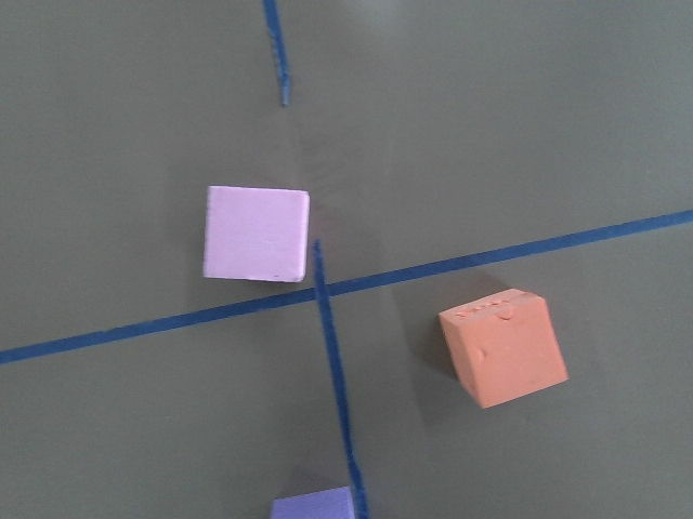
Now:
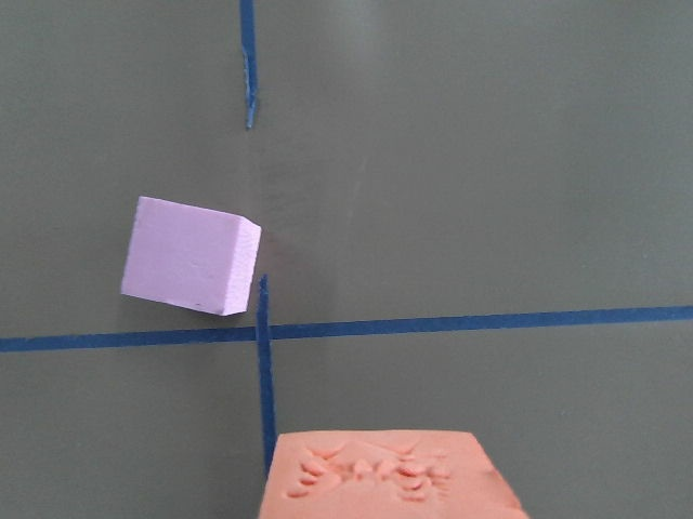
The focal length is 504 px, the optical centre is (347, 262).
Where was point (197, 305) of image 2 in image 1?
[276, 276]
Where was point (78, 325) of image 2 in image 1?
[151, 312]
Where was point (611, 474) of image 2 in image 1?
[632, 362]
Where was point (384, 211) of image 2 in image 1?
[416, 165]
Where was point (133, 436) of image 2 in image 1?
[221, 400]
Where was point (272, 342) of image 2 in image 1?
[331, 298]
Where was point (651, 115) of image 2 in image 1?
[639, 45]
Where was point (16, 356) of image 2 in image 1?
[98, 348]
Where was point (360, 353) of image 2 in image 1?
[411, 295]
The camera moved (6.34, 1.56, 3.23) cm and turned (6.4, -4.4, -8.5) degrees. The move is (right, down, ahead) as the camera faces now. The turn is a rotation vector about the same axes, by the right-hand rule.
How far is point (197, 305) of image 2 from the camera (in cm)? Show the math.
Same point in image 1: (276, 276)
Lens distortion: small
With the camera's turn undone = (276, 276) rotated by (-6.4, 4.4, 8.5) degrees = (309, 324)
Disparity in x = 309 - 197 = 112 px
Pixels from centre = 309 - 347 = -38 px
Depth = (focal length * move right - pixels from centre * move ahead) / disparity = (504 * 6.34 - (-38) * 3.23) / 112 = (3195.36 - (-122.74)) / 112 = 3318.1 / 112 = 29.6 cm
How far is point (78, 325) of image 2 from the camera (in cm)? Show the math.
Same point in image 1: (151, 312)
Lens distortion: small
With the camera's turn undone = (151, 312) rotated by (-6.4, 4.4, 8.5) degrees = (183, 341)
Disparity in x = 183 - 78 = 105 px
Pixels from centre = 183 - 347 = -164 px
Depth = (focal length * move right - pixels from centre * move ahead) / disparity = (504 * 6.34 - (-164) * 3.23) / 105 = (3195.36 - (-529.72)) / 105 = 3725.08 / 105 = 35.5 cm
